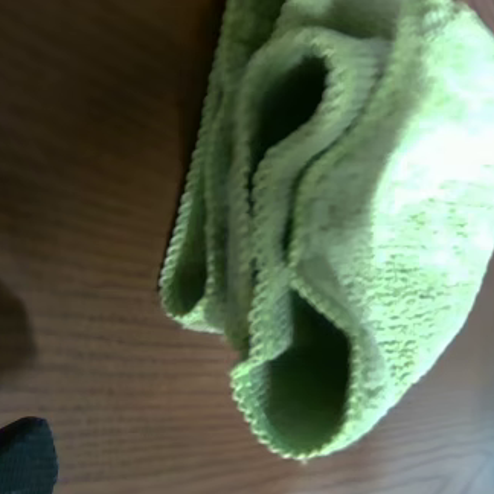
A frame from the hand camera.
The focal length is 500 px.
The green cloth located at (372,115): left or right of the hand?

Right.

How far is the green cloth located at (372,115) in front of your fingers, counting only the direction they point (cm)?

2.5 cm.

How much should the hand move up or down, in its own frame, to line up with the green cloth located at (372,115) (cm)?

5.7 cm up.

